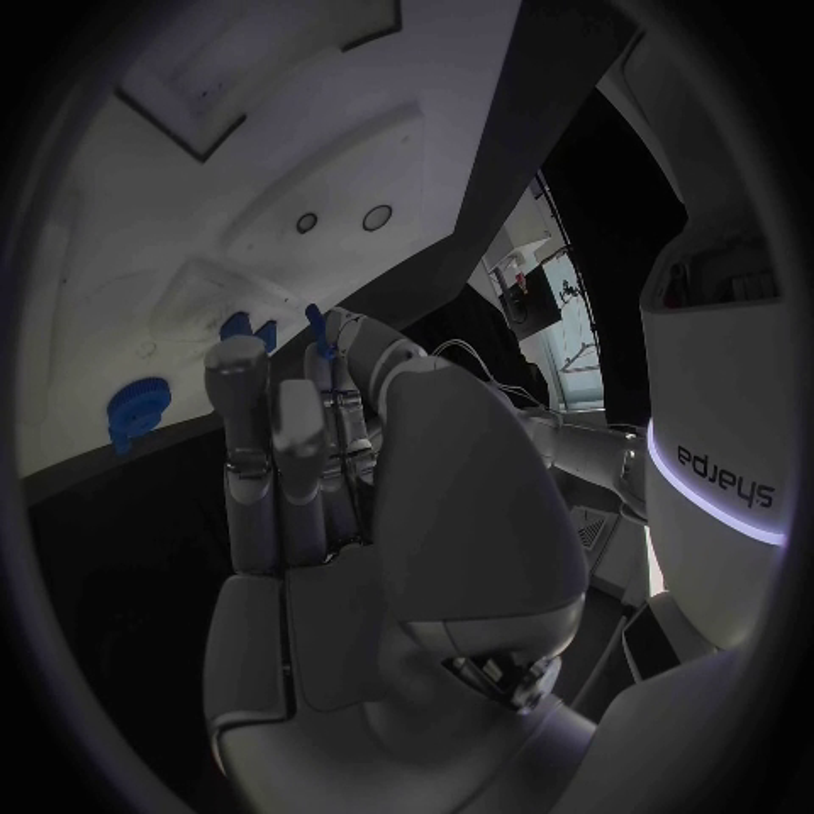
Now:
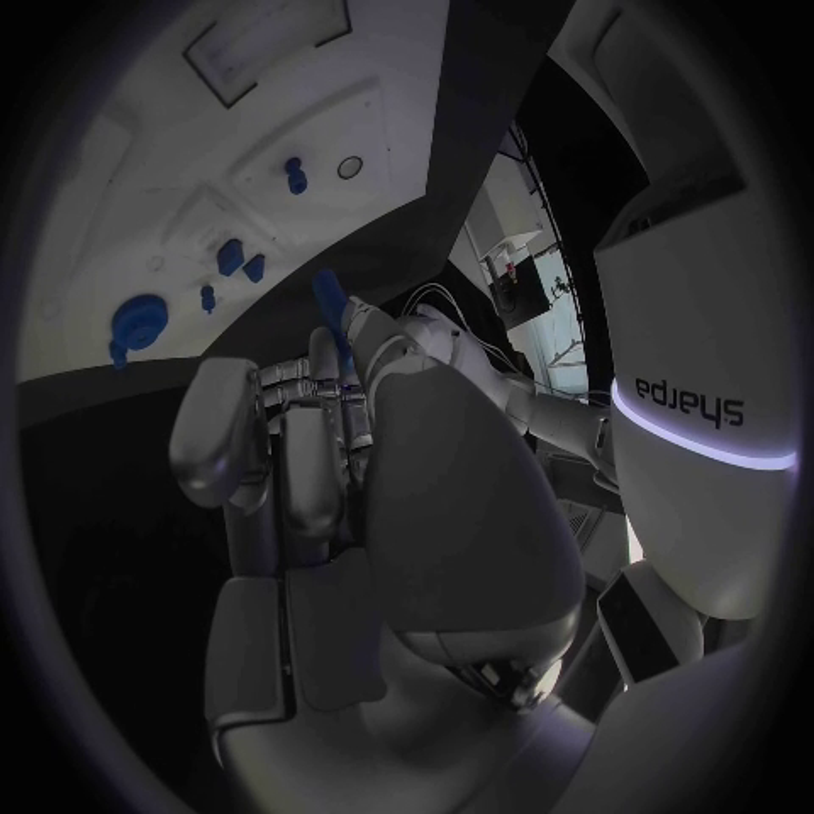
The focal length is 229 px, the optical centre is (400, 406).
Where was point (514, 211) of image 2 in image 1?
[523, 222]
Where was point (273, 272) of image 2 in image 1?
[286, 332]
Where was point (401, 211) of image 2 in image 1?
[426, 252]
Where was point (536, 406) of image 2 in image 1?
[561, 440]
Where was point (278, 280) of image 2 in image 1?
[291, 337]
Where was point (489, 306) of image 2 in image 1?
[500, 320]
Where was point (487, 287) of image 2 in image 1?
[497, 299]
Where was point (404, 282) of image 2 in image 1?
[421, 312]
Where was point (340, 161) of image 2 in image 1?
[365, 213]
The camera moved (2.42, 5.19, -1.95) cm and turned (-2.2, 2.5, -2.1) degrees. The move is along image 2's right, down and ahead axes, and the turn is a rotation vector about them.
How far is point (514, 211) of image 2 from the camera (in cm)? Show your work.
In image 1: (523, 222)
Lens distortion: too large to triangulate
Depth by eye ≈ 127.7 cm
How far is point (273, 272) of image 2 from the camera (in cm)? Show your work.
In image 1: (286, 332)
Lens distortion: too large to triangulate
Depth by eye ≈ 23.0 cm
